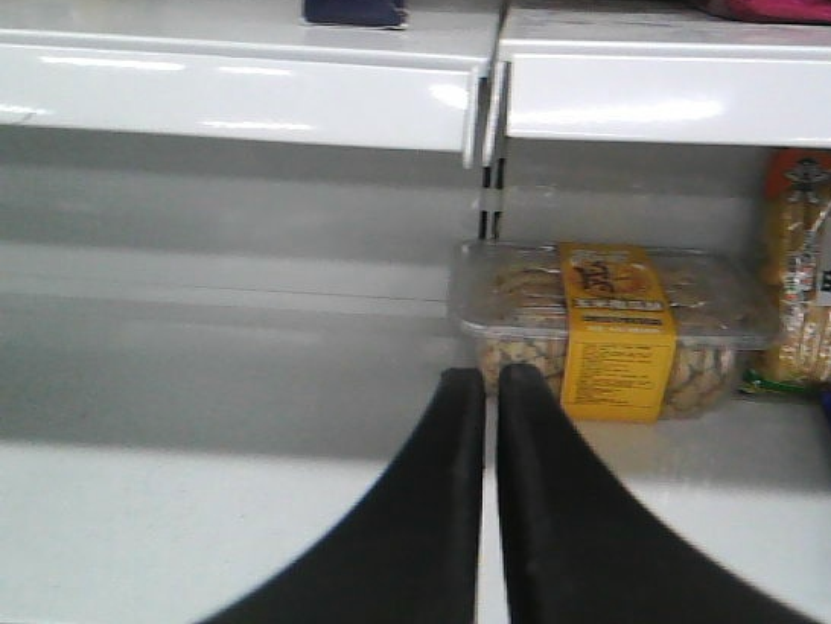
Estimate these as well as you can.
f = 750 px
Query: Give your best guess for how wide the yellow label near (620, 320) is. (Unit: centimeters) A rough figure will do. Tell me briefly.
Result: The breadth of the yellow label near (620, 320) is about 7 centimeters.
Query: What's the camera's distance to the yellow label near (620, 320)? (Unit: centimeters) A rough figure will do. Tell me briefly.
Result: The yellow label near (620, 320) sits 52 centimeters from the camera.
